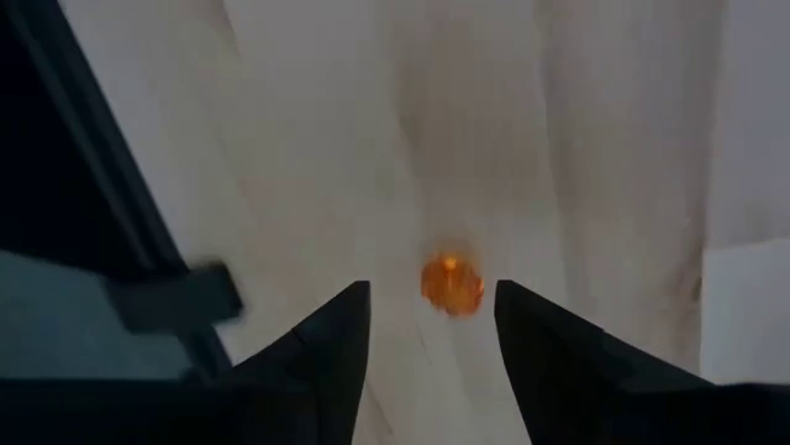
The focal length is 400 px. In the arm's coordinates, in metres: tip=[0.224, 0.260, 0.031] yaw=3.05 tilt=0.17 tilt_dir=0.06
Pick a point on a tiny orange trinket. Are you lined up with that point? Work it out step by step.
Tiny orange trinket: at (451, 283)
Going straight down, the gripper lands at: (447, 236)
Offset right in the image ≈ 0.003 m
Offset up in the image ≈ -0.017 m
Image right, in the arm's axes = (cos(yaw), sin(yaw)) = (cos(3.05), sin(3.05)) = (-0.996, 0.091)
Image up, in the arm's axes = (-sin(yaw), cos(yaw)) = (-0.091, -0.996)
Move = offset right × image right + offset up × image up = 0.003 × (-0.996, 0.091) + (-0.017) × (-0.091, -0.996) = (-0.001, 0.017) m
New position = tip + move = (0.224, 0.260) + (-0.001, 0.017) = (0.223, 0.277) m
Distance to move = √((-0.001)² + 0.017²) = 0.017 m
Lined up (within 0.02 m)? 0.017 < 0.02, so yes
